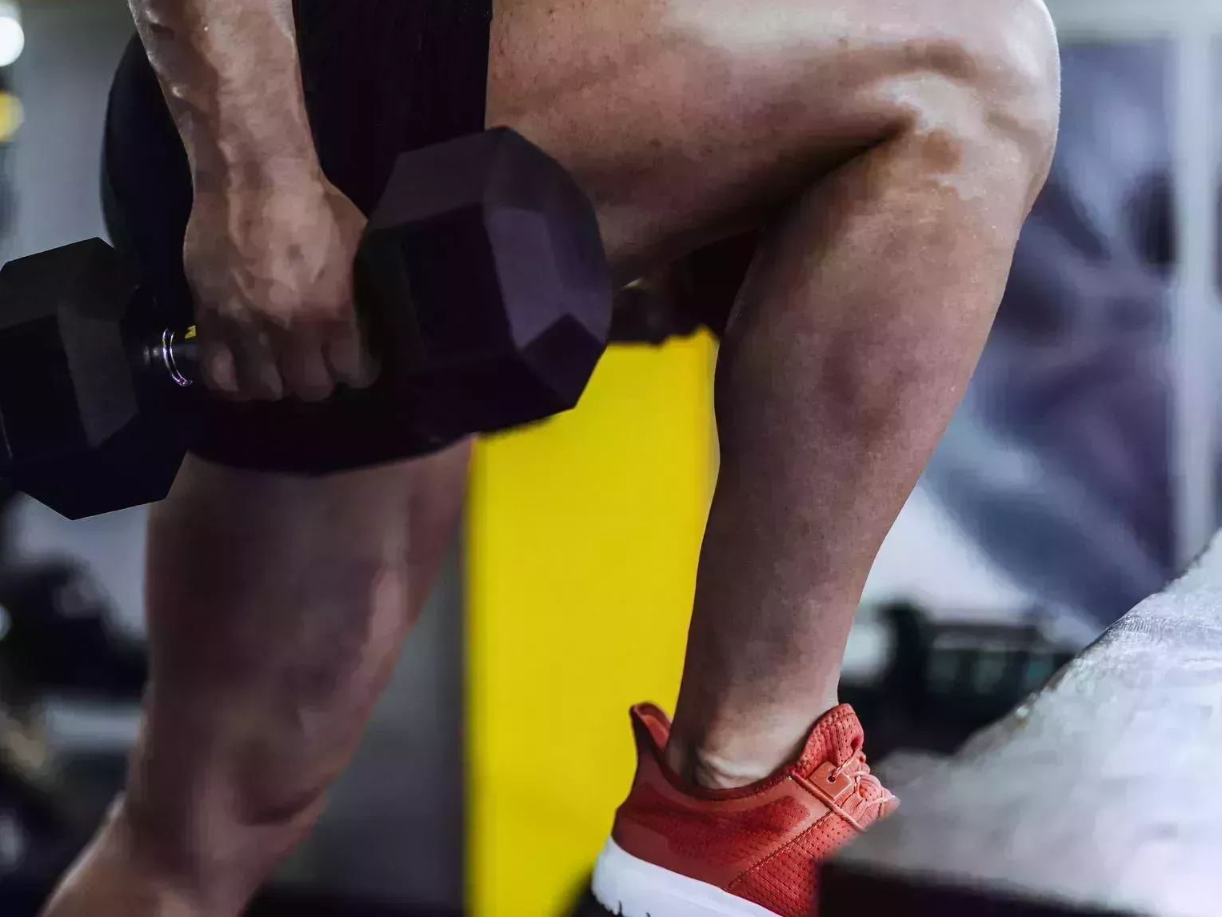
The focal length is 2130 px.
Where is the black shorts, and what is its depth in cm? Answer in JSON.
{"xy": [357, 127], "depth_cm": 117.6}
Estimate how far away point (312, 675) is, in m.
1.53
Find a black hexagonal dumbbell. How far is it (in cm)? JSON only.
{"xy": [420, 302], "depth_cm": 103.3}
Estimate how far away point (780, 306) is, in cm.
109.6
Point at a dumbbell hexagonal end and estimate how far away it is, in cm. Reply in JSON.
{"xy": [486, 282], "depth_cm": 100.9}
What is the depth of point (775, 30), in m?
1.07
